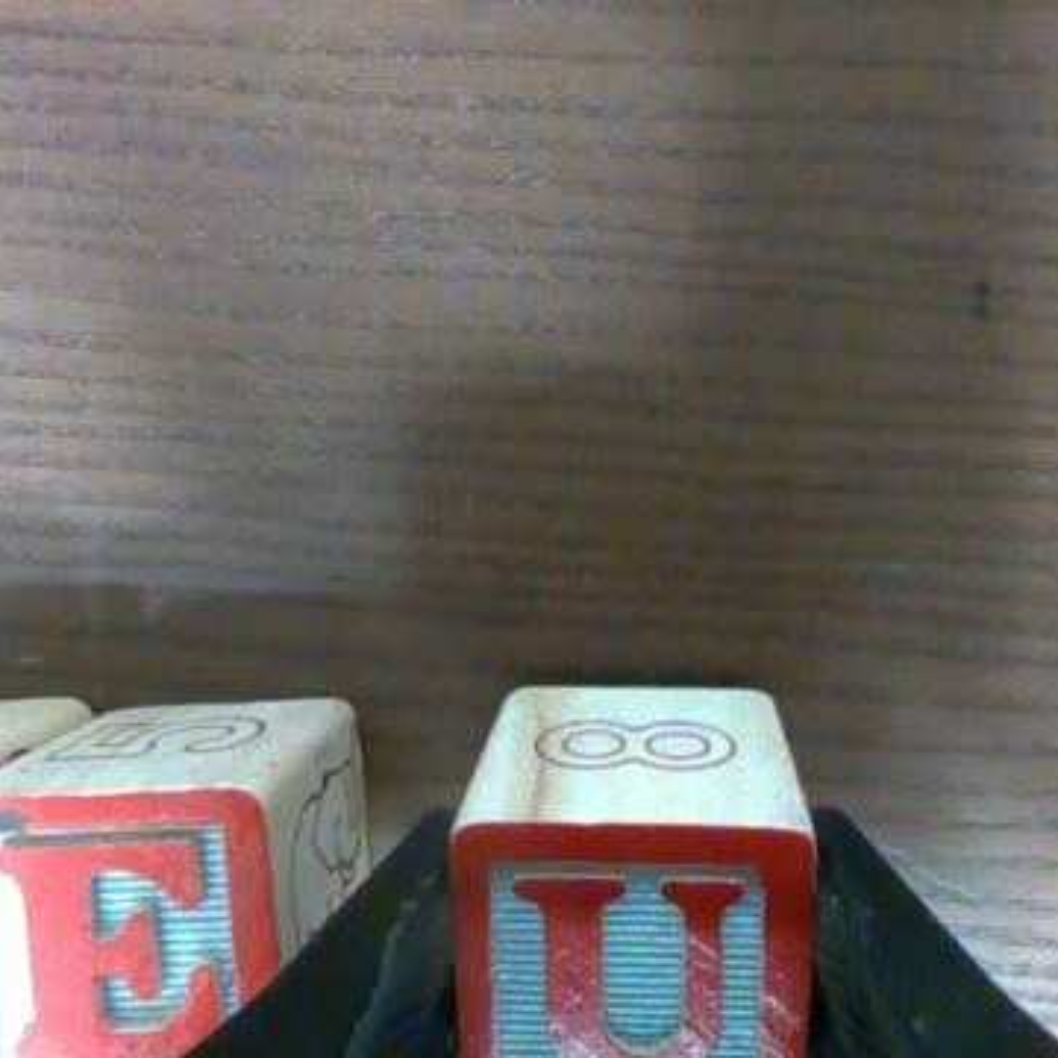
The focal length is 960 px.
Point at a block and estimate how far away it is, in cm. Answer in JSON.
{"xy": [630, 833], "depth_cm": 7.4}
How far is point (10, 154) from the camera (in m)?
0.106
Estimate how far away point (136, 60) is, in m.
0.105
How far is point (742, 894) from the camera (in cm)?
7.4
